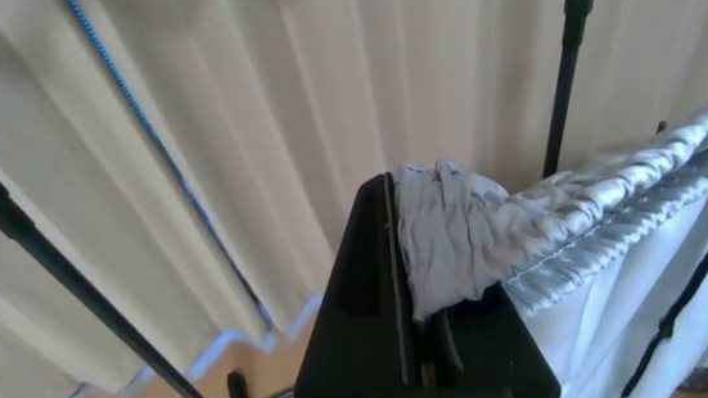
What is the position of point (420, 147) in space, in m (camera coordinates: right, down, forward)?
(0.154, -0.120, 0.970)

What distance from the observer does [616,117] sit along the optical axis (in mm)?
1065

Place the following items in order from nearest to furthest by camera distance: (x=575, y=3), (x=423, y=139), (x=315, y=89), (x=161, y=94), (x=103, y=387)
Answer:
(x=575, y=3) → (x=161, y=94) → (x=315, y=89) → (x=423, y=139) → (x=103, y=387)

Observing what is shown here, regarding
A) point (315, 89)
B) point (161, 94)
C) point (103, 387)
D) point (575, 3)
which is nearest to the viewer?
point (575, 3)

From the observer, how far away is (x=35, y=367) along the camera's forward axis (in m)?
1.046

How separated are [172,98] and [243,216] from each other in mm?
302

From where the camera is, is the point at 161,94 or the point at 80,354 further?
the point at 80,354

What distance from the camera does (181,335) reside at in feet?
3.572

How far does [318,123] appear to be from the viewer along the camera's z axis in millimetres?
866

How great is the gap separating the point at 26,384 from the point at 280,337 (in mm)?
611

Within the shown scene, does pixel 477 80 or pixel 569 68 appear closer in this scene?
pixel 569 68

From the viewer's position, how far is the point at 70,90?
67.4 cm

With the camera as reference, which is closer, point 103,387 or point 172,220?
point 172,220

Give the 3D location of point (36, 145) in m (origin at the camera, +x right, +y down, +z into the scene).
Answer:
(-0.511, -0.086, 0.702)

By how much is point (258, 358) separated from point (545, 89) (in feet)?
3.228

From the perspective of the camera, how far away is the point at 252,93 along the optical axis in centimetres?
74.3

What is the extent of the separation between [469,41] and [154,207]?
68.6cm

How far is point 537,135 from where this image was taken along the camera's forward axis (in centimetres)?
99.9

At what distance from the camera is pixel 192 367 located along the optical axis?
3.766 ft

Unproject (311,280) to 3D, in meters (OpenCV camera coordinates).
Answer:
(-0.112, 0.217, 1.138)

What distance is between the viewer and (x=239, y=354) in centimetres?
116.5

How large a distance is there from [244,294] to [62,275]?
1.857ft

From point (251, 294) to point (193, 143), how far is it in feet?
1.486
